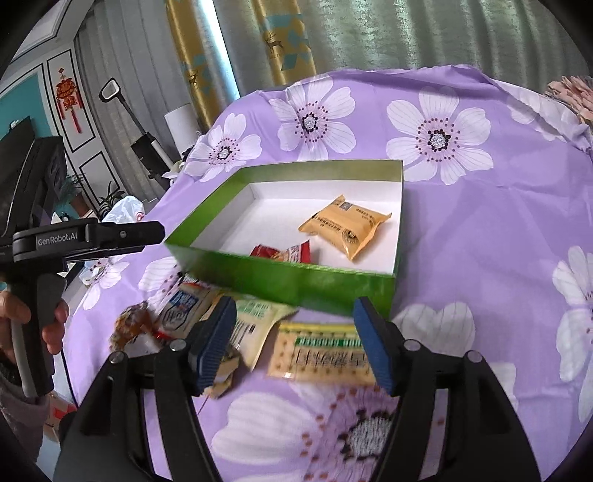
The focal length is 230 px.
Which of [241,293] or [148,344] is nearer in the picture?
[148,344]

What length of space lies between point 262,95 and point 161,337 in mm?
547

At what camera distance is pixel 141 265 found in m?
0.346

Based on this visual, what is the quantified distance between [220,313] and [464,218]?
0.304 meters

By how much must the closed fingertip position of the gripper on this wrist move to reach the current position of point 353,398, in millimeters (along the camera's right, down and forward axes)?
(42, 83, 10)

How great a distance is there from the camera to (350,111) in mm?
431

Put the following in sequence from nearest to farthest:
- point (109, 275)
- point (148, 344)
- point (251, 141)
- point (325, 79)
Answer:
point (148, 344), point (109, 275), point (325, 79), point (251, 141)

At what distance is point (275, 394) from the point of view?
15.7 cm

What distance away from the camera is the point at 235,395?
161 mm

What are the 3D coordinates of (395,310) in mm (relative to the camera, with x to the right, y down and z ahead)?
(90, 63, 190)

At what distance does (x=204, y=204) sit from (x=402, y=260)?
27.4 cm

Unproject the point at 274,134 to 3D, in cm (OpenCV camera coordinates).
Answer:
(-6.1, -28.0, 54.7)

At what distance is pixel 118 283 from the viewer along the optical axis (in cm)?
32.2

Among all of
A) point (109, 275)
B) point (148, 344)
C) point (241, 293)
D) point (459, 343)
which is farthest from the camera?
point (109, 275)

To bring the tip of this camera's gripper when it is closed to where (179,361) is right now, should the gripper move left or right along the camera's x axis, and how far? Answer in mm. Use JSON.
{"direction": "left", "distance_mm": 43}

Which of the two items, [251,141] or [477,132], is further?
[251,141]

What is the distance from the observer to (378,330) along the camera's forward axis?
0.276 ft

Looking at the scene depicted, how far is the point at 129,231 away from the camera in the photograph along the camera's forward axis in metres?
0.129

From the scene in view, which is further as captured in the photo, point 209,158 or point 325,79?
point 209,158

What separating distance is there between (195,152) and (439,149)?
64.5cm

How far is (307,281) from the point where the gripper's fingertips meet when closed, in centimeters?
5.1

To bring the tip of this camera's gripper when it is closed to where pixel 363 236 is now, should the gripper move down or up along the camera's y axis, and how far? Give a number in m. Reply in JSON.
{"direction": "up", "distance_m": 0.043}

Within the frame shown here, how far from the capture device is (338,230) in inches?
10.06

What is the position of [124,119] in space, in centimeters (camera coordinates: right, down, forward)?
(-140.9, -100.1, 124.5)

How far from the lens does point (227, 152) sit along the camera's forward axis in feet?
2.030

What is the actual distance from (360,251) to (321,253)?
4.7 centimetres

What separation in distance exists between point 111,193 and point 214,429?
8.191ft
